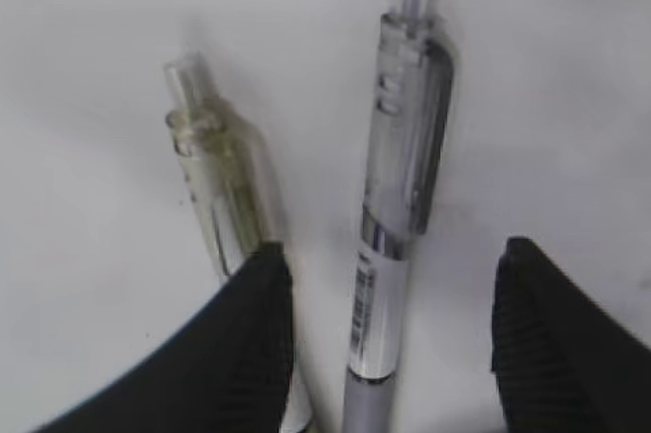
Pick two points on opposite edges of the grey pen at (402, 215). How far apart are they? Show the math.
True size ~ 1.5 cm
Opposite edges: (362, 212), (428, 218)
Size in the image = sqrt((428 - 362)**2 + (218 - 212)**2) = 66 px
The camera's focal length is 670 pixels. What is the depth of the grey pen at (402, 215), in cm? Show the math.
Depth = focal length * true size / size in the image = 670 * 1.5 / 66 = 15.2 cm
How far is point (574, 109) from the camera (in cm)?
13.7
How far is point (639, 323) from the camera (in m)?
0.150
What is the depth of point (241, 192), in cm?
14.8
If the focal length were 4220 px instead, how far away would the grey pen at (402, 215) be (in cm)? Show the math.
Depth = focal length * true size / size in the image = 4220 * 1.5 / 66 = 95.9 cm
